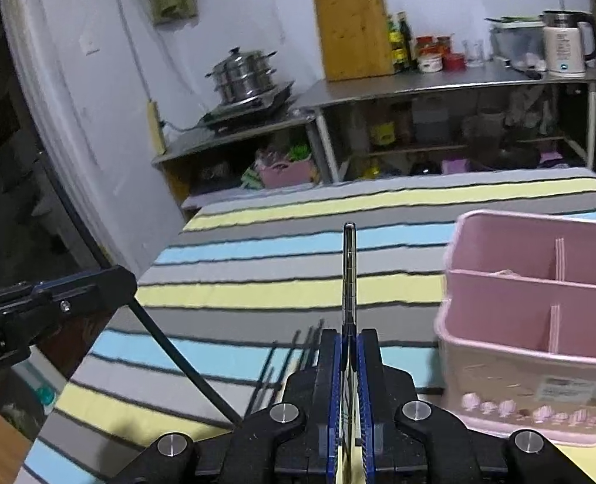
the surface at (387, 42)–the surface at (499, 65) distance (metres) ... 0.47
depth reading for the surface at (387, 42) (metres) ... 1.30
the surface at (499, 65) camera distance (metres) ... 1.16
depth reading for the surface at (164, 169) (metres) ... 1.48
